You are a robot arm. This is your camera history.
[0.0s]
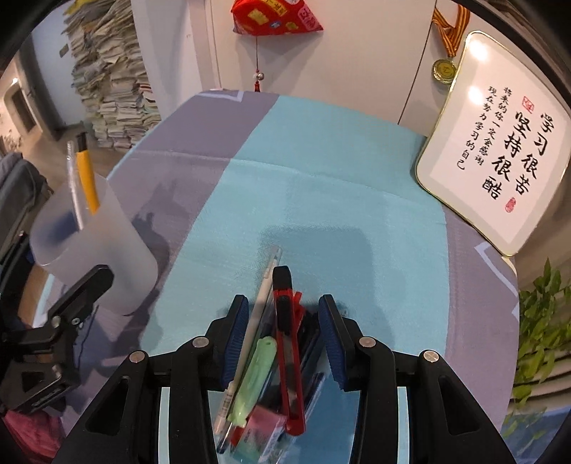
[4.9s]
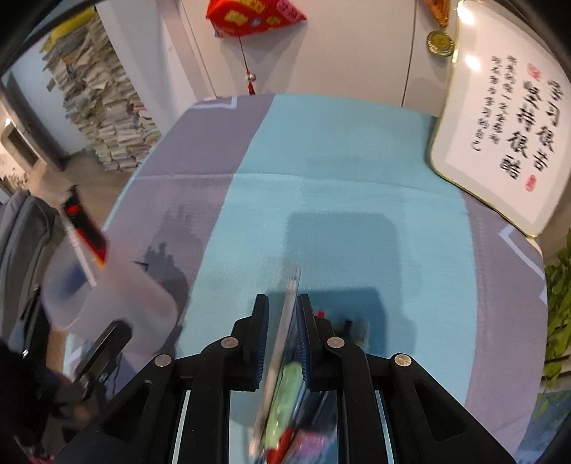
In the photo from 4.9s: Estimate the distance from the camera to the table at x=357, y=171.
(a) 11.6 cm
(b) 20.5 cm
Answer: b
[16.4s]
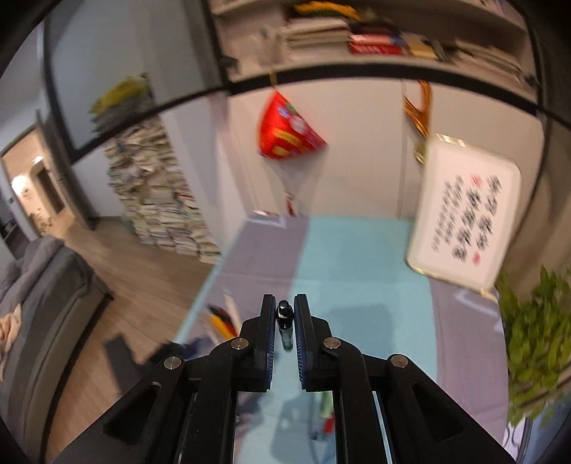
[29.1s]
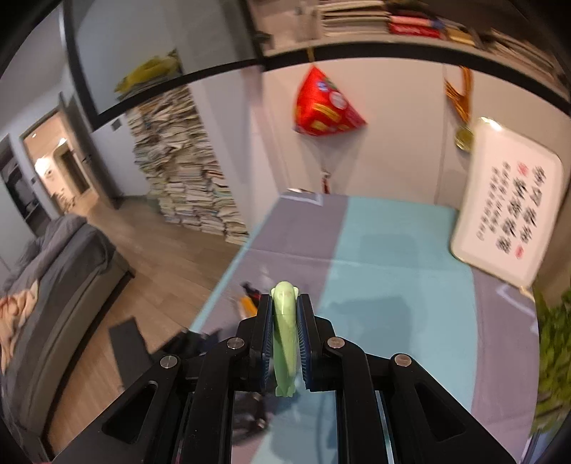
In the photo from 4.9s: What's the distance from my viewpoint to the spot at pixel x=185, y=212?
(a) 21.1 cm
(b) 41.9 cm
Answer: a
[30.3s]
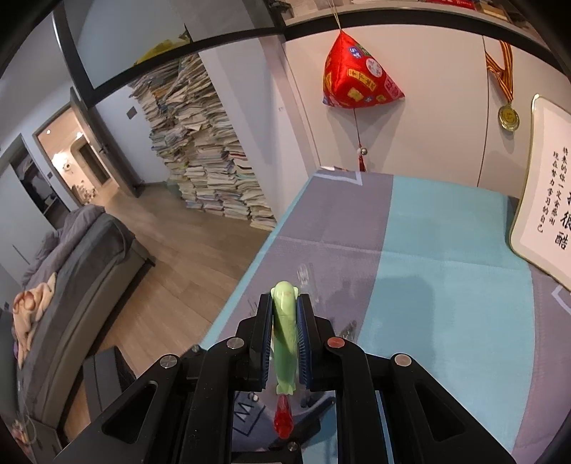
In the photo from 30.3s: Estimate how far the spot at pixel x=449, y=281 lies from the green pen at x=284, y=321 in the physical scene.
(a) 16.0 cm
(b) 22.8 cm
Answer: b
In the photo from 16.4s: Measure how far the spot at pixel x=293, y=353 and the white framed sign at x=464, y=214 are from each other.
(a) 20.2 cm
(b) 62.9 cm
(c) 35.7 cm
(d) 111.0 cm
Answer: c
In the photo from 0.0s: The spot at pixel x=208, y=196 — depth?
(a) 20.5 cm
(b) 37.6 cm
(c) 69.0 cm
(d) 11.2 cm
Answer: a
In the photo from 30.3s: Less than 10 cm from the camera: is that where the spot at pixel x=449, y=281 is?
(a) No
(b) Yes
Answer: a
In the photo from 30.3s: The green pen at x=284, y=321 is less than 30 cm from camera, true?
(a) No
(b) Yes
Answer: b
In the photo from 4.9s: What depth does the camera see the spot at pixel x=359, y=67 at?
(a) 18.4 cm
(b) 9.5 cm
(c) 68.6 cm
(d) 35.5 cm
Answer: d
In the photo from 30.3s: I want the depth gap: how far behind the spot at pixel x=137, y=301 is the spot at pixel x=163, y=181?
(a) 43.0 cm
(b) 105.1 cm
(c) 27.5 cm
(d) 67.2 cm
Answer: b
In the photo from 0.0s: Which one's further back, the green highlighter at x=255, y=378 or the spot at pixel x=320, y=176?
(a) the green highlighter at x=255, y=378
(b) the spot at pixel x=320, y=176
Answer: b
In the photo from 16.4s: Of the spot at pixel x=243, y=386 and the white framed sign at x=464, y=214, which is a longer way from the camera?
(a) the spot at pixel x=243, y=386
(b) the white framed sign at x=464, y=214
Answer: b
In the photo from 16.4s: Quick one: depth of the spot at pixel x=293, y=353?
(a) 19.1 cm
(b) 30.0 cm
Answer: b
